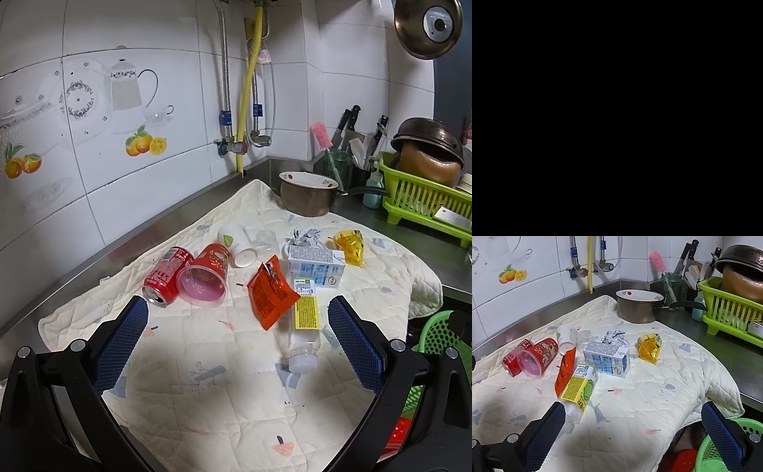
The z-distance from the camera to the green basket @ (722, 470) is 38.1 cm.
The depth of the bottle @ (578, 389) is 32.3 cm.
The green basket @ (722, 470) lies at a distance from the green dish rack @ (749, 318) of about 52.7 cm.
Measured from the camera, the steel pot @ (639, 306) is 57.5 cm away.
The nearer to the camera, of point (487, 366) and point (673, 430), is point (673, 430).
